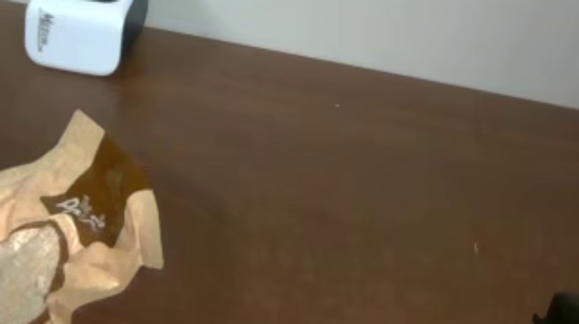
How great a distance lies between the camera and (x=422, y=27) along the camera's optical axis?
60.2 cm

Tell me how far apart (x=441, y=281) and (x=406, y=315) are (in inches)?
1.65

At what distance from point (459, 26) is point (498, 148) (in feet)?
0.471

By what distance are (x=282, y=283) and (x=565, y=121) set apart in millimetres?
386

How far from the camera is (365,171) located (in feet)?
1.516

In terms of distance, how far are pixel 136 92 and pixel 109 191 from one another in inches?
7.19

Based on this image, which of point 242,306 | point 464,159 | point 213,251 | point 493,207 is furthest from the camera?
point 464,159

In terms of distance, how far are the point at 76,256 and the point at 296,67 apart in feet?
1.150

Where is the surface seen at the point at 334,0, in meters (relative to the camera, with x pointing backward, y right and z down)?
(-0.598, 0.046, -0.167)

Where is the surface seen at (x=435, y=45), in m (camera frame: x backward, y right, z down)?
(-0.611, 0.149, -0.121)

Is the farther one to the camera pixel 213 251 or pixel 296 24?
pixel 296 24

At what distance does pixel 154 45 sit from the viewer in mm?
592

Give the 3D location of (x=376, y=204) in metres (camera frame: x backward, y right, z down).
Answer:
(-0.428, 0.060, 0.029)

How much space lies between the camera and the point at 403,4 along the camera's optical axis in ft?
1.942

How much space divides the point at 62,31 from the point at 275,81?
20.4 centimetres

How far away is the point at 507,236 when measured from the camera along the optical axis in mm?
423

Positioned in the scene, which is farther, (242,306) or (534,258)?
(534,258)

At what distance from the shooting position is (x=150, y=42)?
59.9 cm

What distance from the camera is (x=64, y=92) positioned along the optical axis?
1.583ft

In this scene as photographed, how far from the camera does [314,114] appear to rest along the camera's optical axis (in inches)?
20.65

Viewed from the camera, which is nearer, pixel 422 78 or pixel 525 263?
pixel 525 263

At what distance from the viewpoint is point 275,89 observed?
1.814 ft

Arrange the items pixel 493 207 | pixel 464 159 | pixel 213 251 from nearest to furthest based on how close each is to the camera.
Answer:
pixel 213 251
pixel 493 207
pixel 464 159
